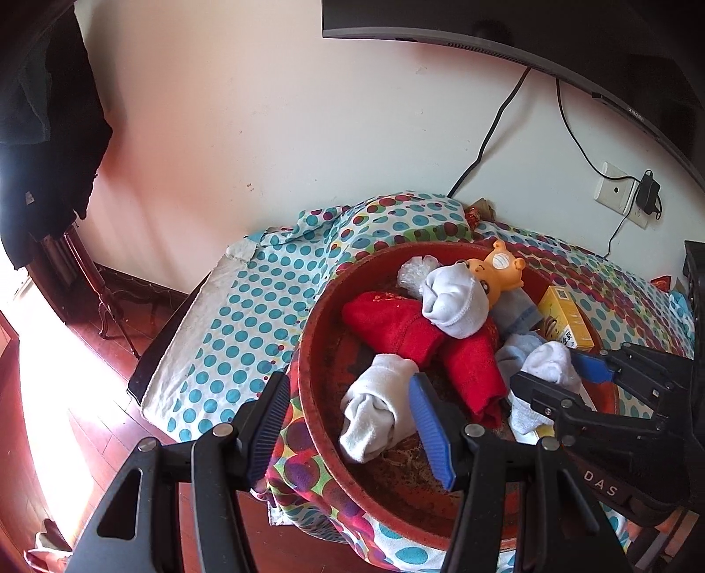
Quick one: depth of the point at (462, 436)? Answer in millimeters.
Approx. 73 millimeters

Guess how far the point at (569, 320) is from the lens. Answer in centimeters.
Approx. 20.4 centimeters

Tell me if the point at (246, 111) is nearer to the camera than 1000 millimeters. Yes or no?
Yes

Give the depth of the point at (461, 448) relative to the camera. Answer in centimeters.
Approx. 7.0 centimeters

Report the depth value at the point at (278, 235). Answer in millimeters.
Approx. 566 millimeters

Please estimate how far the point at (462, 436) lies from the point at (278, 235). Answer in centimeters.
Approx. 56.2 centimeters

